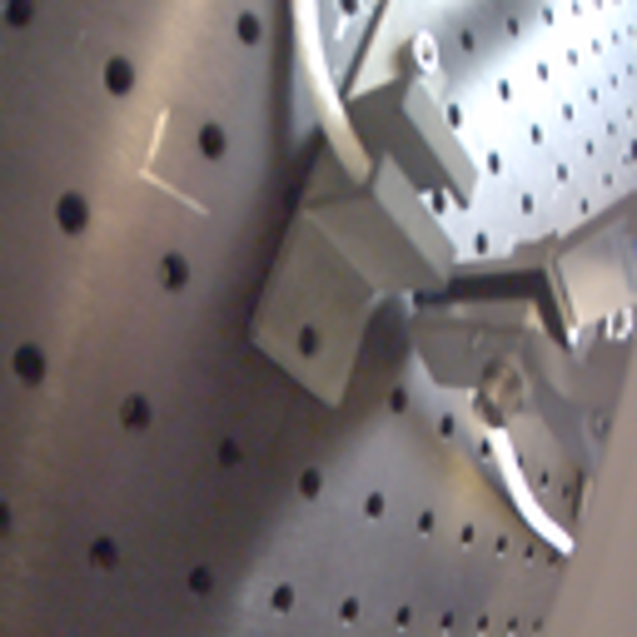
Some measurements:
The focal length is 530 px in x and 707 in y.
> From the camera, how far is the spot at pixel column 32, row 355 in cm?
About 10.0 centimetres from the camera.
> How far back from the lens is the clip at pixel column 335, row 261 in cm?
Looks like 13.3 centimetres.
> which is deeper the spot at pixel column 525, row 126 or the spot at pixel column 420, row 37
I think the spot at pixel column 525, row 126.
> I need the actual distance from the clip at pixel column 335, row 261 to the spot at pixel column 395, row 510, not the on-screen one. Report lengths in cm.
Around 6.1 centimetres, point to point.
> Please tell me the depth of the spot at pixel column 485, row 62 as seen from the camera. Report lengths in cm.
The camera is 17.7 centimetres from the spot at pixel column 485, row 62.
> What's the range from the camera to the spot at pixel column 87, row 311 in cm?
Looks like 9.9 centimetres.
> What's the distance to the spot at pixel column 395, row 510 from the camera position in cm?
Roughly 15.4 centimetres.
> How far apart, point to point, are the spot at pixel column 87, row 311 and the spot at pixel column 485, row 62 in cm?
I'd say 15.0 centimetres.
